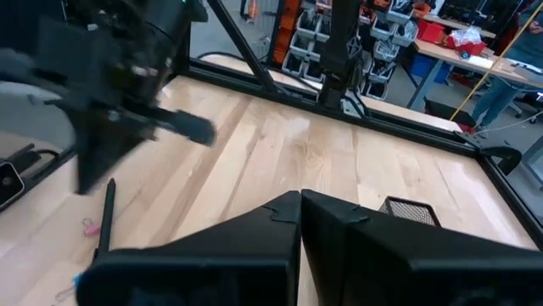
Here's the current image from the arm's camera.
**Find the distance between pixel 338,127 and the camera. Answer in m.**
0.600 metres

**From where this photo was taken, how far away is pixel 280,237 in m?**
0.052 metres

**Need depth of pixel 527,41 from the camera. Answer in m.**
2.616 metres

**Is pixel 81,223 less than 0.18 metres from the camera? Answer yes or no.**
no

